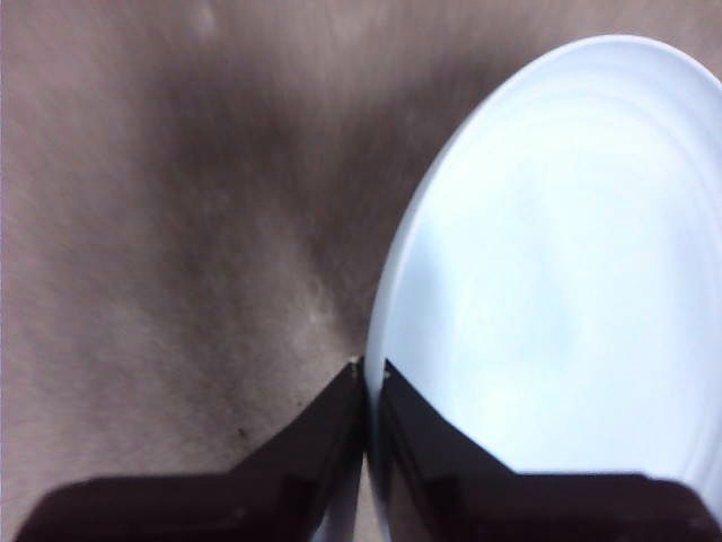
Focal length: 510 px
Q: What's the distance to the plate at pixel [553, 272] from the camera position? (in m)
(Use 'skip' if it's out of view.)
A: 0.185
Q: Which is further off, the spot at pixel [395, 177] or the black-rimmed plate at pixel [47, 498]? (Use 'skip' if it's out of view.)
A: skip
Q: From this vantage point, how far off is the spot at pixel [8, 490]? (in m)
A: 0.221
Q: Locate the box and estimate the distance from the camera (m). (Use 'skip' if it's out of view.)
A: skip
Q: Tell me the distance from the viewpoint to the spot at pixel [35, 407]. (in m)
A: 0.225
